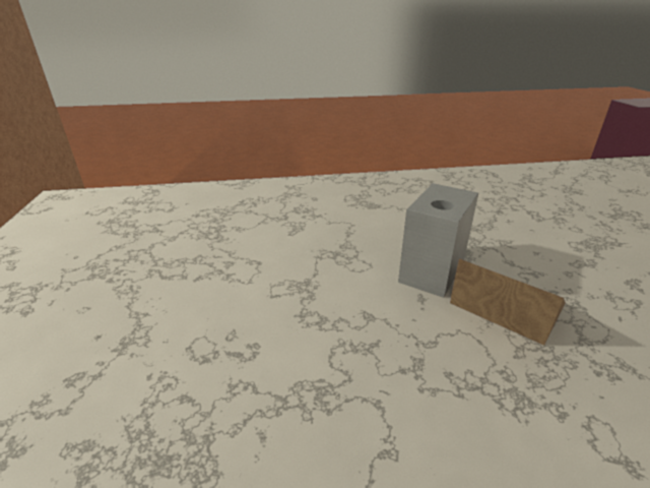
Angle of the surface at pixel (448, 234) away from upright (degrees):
0
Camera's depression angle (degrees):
32
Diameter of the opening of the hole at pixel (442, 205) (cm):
2
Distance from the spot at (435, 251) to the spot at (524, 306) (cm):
8
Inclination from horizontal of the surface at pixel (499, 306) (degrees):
90
